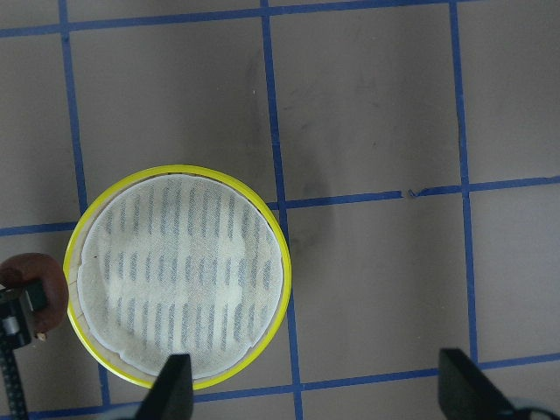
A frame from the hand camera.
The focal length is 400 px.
Along the viewing direction, how far away is the point at (x=16, y=178)? [m]
I'd say 0.495m.
Along the viewing direction, how far away is the point at (x=66, y=278)? [m]
I'd say 0.384m.
Along the viewing direction, how far away is the point at (x=283, y=341)? [m]
I'd say 0.525m.
Along the viewing direction, how far away is the point at (x=243, y=146)? [m]
I'd say 0.507m.
Along the viewing direction, how far away is the point at (x=178, y=54)? [m]
I'd say 0.495m.
Along the viewing direction, how far away is the point at (x=496, y=114)? [m]
I'd say 0.520m.
